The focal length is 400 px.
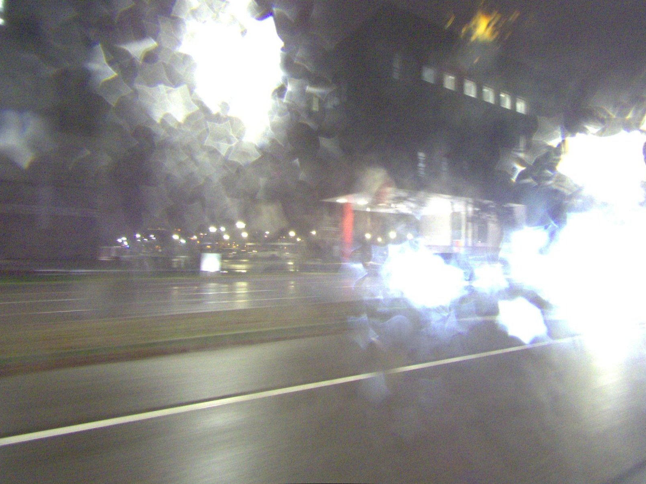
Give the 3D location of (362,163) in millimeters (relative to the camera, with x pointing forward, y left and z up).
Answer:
(39647, -3977, 7578)

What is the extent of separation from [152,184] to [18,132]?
9.80 metres

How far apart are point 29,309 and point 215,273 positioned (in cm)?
1190

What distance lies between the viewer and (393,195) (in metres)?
27.3

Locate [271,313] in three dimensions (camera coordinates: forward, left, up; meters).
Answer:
(7.12, 0.92, -1.24)

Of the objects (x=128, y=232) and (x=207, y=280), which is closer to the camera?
(x=207, y=280)

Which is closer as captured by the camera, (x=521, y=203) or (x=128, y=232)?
(x=128, y=232)

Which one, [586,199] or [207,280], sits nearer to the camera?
[207,280]

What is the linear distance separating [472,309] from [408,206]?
70.6 feet

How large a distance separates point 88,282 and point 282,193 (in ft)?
36.6

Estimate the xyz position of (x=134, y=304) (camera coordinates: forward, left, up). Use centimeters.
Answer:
(963, 453, -144)

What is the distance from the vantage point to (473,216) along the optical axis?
35.2 m

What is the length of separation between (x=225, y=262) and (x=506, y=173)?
80.6ft

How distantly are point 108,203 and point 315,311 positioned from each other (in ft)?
50.7

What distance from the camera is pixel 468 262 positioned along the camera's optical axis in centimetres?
1759

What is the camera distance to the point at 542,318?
27.8 feet

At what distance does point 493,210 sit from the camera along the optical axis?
3378 cm

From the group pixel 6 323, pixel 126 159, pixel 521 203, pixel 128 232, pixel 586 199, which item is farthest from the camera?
pixel 521 203

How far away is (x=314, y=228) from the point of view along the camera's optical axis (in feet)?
159

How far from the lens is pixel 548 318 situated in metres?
8.39

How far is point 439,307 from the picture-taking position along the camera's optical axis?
8.38 m

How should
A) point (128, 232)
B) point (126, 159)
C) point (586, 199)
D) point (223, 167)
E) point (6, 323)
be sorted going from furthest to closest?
point (586, 199)
point (128, 232)
point (223, 167)
point (126, 159)
point (6, 323)

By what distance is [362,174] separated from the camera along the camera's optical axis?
39409 millimetres
